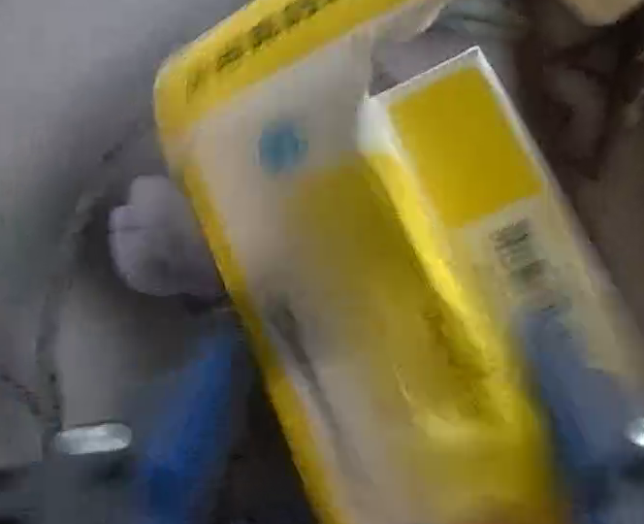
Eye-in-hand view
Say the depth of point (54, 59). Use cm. 15 cm
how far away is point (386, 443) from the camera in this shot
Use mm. 97 mm
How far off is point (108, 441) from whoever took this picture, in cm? 8 cm
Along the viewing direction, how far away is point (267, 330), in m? 0.10 m
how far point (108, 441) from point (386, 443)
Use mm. 45 mm
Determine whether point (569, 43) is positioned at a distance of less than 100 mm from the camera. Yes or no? No
